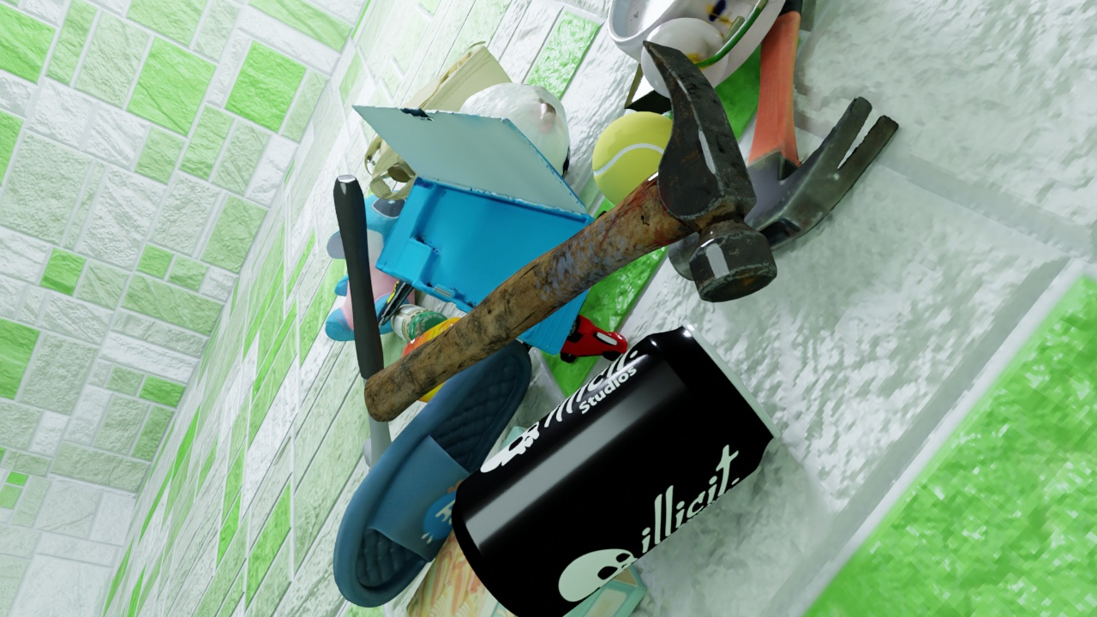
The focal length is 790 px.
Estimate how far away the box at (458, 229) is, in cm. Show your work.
Edge pixels: (354, 106), (591, 222)
Physical size ≈ 18.7 cm
Apparent size = √((591 − 354)² + (222 − 106)²) = 264 px
Depth = focal length × physical size / apparent size = 790 × 18.7 / 264 = 56.0 cm
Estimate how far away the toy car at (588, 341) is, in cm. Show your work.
Edge pixels: (573, 323), (627, 349)
Physical size ≈ 4.1 cm
Apparent size = √((627 − 573)² + (349 − 323)²) = 60 px
Depth = focal length × physical size / apparent size = 790 × 4.1 / 60 = 54.0 cm
